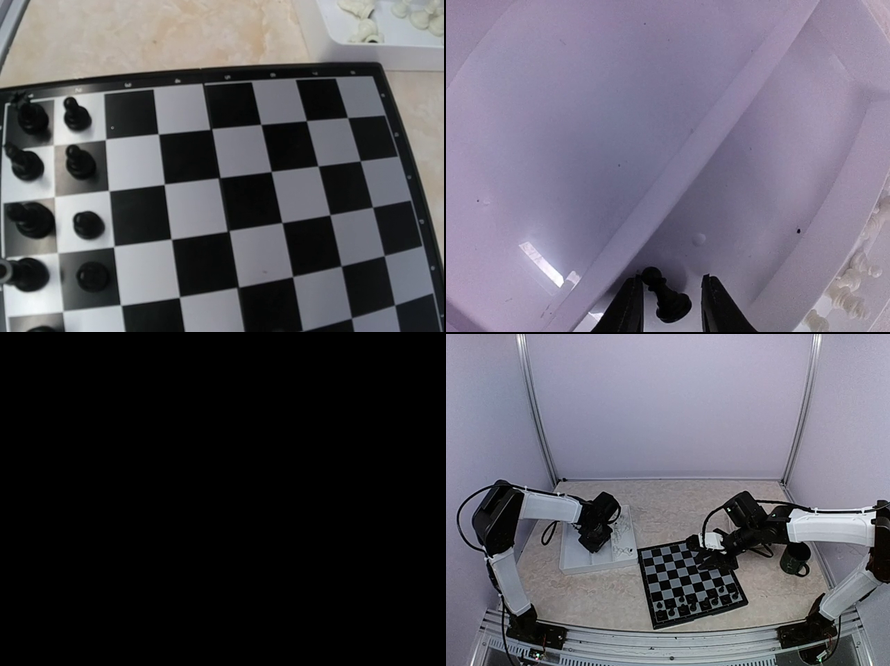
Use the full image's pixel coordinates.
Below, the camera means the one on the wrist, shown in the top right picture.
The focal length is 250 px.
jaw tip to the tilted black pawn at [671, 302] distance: 0.007 meters
